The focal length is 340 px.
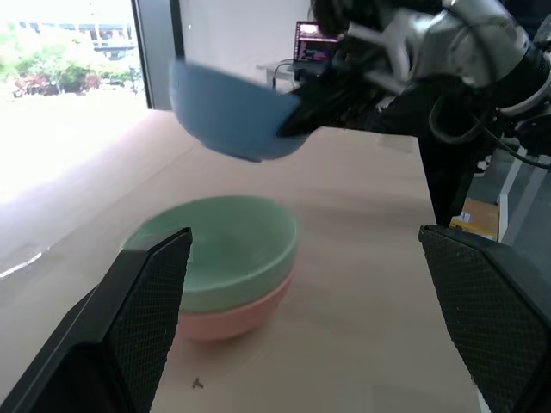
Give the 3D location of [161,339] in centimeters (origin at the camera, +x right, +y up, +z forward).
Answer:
(-2.6, -3.0, 7.6)

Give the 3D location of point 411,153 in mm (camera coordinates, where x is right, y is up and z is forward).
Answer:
(232, 93, 579)

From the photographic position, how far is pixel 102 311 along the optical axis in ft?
0.200

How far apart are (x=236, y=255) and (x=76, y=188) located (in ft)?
0.952

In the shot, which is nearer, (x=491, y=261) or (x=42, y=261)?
(x=491, y=261)

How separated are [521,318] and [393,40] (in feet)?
0.869

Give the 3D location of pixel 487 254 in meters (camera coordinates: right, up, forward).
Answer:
(0.046, -0.010, 0.074)

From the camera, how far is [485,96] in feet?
1.098

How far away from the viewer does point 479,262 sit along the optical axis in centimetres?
7.4

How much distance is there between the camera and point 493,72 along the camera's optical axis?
31.3cm

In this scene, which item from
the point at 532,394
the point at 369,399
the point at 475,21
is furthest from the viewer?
the point at 475,21

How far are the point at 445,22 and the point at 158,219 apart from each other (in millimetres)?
300

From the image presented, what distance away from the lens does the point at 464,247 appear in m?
0.080

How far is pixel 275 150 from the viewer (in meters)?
0.283

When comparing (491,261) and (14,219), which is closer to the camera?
(491,261)

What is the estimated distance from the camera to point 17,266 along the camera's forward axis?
12.55 inches

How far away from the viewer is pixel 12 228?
0.370 metres

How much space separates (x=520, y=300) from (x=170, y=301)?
0.241 ft

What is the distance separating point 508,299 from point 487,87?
0.330m

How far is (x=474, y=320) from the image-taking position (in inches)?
2.91

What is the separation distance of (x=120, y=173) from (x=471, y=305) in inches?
19.91

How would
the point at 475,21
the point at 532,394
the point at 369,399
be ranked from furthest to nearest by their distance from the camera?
the point at 475,21 > the point at 369,399 > the point at 532,394
